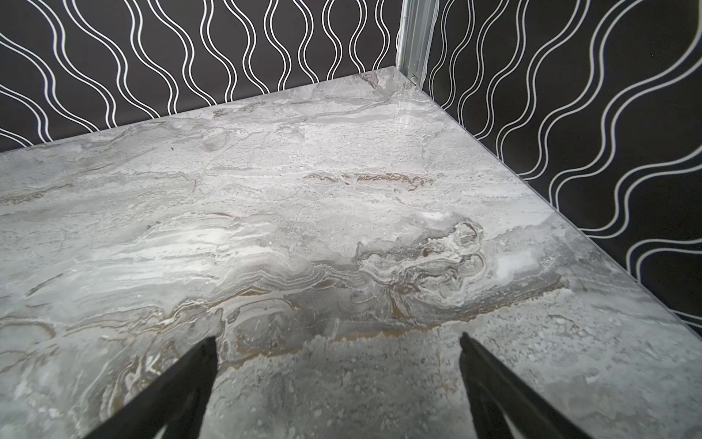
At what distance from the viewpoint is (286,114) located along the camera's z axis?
1.069ft

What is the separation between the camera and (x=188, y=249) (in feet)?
0.662

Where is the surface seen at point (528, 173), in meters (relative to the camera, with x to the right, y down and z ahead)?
(0.179, -0.036, 0.232)

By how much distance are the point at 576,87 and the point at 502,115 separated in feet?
0.205

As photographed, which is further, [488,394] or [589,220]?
[589,220]

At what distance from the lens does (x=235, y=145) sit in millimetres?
286

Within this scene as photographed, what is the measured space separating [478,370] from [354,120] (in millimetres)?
278

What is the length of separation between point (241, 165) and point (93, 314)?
162mm

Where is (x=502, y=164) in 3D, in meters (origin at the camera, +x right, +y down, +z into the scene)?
(0.171, -0.049, 0.256)

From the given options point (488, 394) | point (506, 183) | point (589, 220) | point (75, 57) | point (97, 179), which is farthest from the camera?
point (75, 57)

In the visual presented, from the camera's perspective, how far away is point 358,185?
23.8 cm

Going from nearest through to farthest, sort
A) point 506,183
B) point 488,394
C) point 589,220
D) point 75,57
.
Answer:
point 488,394
point 589,220
point 506,183
point 75,57

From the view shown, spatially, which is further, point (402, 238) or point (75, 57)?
point (75, 57)

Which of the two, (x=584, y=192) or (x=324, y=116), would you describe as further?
(x=324, y=116)

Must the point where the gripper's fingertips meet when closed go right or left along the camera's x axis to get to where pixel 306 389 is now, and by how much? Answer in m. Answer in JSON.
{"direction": "left", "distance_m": 0.020}

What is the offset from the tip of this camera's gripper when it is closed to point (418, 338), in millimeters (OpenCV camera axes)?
(49, 22, 59)

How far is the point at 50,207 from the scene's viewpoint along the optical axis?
0.237m

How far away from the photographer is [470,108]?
28.5cm

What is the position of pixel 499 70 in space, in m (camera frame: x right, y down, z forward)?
(0.160, -0.134, 0.245)

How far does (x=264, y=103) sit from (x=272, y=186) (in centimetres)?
16.3

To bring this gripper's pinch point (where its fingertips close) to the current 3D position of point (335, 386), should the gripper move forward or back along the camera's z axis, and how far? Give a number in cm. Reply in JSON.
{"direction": "forward", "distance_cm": 4.6}

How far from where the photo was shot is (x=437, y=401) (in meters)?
0.135

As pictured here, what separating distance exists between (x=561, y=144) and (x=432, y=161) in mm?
103

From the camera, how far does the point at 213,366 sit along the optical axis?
3.31 inches

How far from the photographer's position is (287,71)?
1.338 ft

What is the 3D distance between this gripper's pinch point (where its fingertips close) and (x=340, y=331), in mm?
67

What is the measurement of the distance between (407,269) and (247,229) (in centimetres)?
13.6
